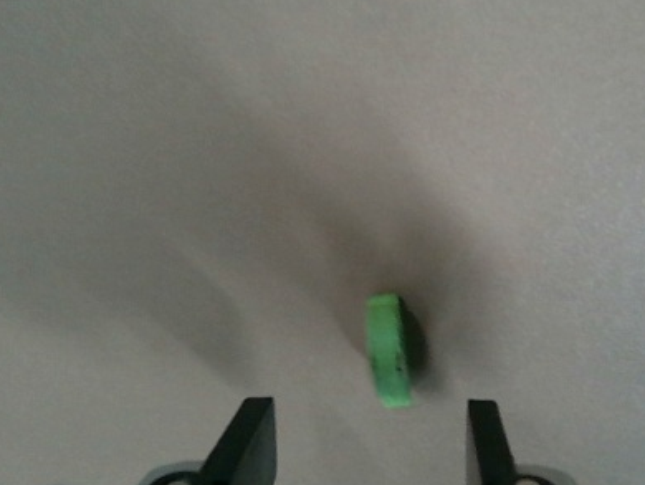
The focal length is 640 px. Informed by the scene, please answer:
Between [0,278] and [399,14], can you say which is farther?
[0,278]

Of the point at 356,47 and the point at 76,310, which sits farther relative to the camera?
the point at 76,310

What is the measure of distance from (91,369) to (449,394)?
10.2 centimetres

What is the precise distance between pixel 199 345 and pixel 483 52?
111 millimetres

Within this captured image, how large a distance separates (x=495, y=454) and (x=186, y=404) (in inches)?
3.84

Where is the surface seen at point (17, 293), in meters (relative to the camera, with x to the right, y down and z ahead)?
(-0.084, 0.014, 0.192)

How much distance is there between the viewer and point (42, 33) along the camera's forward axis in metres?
0.170

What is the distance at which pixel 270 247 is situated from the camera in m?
0.176

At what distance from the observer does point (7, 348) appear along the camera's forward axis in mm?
197

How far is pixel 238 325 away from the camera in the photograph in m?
0.184

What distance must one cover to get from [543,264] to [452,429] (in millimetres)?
55

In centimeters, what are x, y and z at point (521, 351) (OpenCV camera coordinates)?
(5.5, 3.0, 17.2)

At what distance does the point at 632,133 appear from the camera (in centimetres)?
15.2

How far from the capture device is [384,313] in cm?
16.8

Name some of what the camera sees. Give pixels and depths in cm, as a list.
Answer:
- small green letter [391, 350]: 16.4 cm

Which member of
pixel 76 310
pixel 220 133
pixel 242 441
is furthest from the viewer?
pixel 76 310

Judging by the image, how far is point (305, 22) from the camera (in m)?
0.158

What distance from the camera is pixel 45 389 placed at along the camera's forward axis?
0.199 metres
